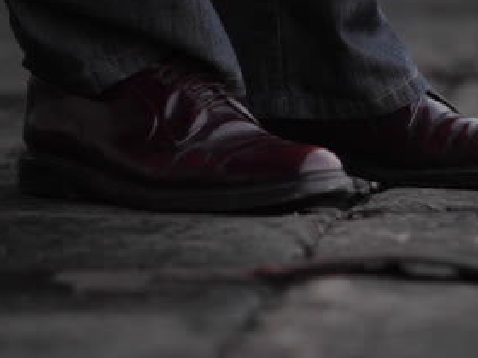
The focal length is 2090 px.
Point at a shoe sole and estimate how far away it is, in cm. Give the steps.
Location: (178, 200)
Edge pixels: (21, 179), (352, 196)
Size in pixels = √((352 − 21)² + (196 − 179)²) = 331 px
Real size ≈ 28.7 cm
Depth = focal length × real size ÷ size in pixels = 2090 × 28.7 ÷ 331 = 181.2 cm
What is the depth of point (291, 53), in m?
1.96
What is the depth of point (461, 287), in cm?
151.8
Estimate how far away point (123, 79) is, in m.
1.85
